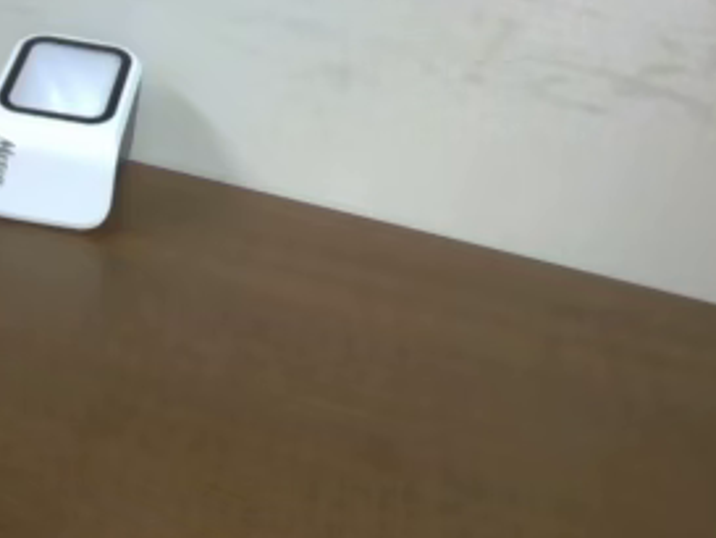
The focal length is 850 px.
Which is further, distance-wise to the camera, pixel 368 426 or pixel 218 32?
pixel 218 32

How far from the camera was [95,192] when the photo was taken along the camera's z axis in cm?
51.3

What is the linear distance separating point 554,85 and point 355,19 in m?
0.139

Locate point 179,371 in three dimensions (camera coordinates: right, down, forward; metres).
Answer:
(-0.090, 0.052, 0.422)

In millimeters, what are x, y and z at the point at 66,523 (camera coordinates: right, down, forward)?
(-113, 99, 317)

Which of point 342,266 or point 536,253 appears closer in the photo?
point 342,266

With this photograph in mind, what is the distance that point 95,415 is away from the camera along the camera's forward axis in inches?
14.79

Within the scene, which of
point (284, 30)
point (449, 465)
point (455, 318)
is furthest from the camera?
point (284, 30)

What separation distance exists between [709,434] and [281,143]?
0.334 metres

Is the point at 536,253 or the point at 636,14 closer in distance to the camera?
the point at 636,14

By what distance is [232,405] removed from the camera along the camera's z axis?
16.06 inches

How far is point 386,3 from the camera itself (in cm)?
57.6

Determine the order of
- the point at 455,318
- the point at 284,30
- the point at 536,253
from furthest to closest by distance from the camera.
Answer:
the point at 536,253 > the point at 284,30 > the point at 455,318

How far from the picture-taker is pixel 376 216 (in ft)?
2.113

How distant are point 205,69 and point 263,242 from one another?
0.457ft

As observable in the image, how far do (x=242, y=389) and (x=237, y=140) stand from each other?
262mm

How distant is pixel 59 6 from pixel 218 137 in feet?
0.493

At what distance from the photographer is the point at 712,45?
1.864 ft

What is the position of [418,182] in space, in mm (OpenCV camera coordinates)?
(41, -62, 628)

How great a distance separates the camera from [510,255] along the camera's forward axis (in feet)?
2.108

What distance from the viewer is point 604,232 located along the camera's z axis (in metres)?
0.630

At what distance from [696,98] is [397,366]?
277 mm

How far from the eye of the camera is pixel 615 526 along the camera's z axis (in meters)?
0.398
